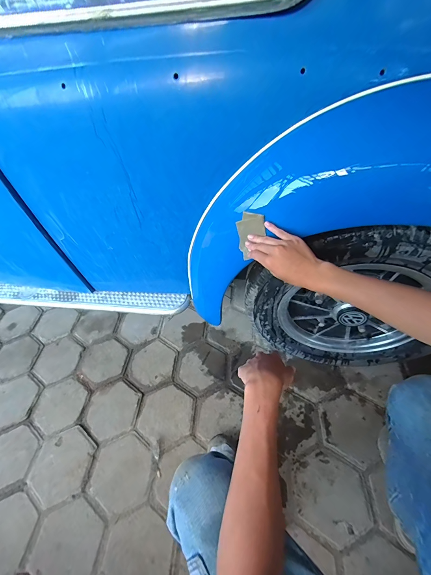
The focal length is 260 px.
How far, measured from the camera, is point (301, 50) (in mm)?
407

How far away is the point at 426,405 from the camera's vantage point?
39.6 cm

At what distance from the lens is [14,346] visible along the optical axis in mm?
1128

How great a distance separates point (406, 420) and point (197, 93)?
0.636 meters

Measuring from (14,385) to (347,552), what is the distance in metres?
1.204

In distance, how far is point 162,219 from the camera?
638mm

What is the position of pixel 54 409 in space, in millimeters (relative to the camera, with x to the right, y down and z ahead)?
(-578, 441, 942)

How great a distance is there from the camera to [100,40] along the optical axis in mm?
429

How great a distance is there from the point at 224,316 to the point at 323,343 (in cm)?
41.6

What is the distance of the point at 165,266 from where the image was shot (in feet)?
2.560

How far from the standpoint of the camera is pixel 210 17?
1.293 feet

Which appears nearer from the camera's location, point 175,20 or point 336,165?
point 175,20

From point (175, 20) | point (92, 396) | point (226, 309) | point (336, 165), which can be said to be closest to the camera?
point (175, 20)

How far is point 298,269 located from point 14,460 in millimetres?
1064

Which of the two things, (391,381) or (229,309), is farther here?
(229,309)

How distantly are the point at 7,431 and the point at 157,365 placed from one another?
54.7cm

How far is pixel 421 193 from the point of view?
0.515m

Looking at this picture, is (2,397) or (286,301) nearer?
(286,301)

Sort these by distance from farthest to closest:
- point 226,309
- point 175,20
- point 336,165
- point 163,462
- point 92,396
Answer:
point 226,309, point 92,396, point 163,462, point 336,165, point 175,20

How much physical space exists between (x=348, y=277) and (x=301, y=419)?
0.606 m

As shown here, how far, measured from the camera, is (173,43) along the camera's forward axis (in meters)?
0.417

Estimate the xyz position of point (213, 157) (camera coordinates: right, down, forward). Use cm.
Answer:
(-0.4, -26.0, 52.5)

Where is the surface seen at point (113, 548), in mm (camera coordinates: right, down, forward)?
(-271, 693, 695)
